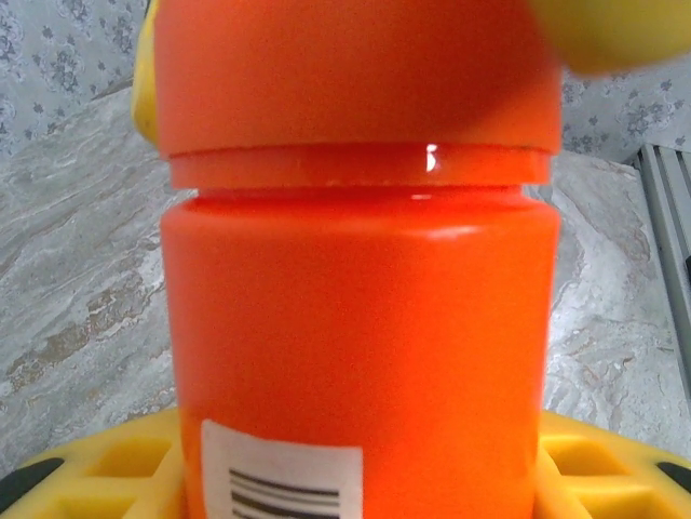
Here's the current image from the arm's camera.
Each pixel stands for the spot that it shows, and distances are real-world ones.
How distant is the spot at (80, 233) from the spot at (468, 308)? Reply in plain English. About 17.8 inches apart.
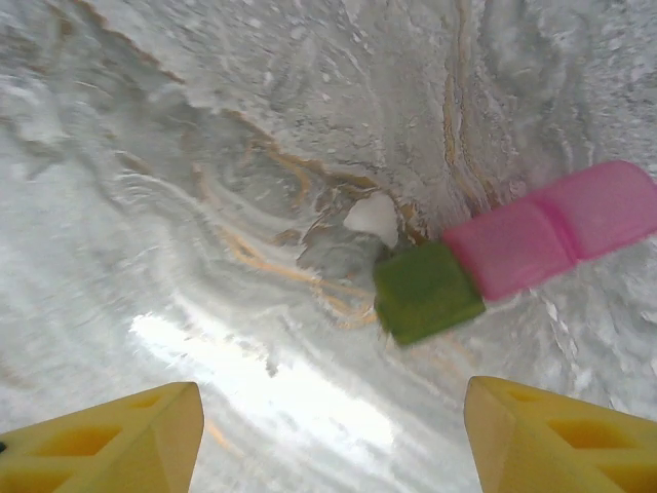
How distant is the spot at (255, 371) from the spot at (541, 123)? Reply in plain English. About 5.7 inches apart.
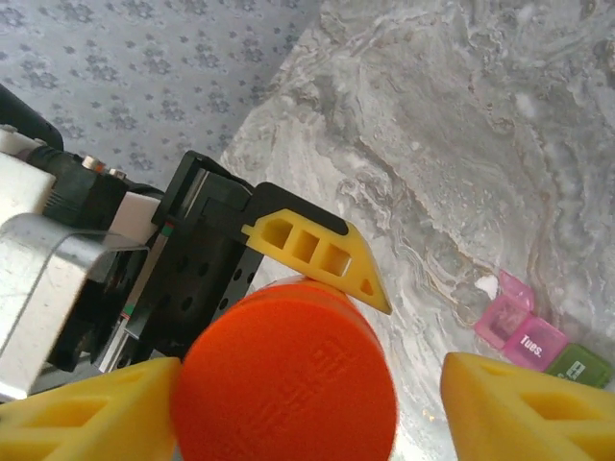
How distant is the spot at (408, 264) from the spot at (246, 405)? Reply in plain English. About 13.0 inches apart.
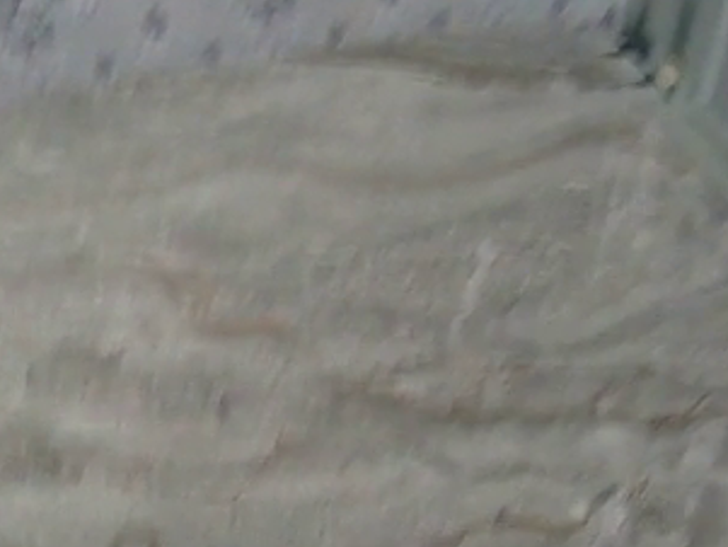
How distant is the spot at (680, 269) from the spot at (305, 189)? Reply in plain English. About 5.6 inches apart.
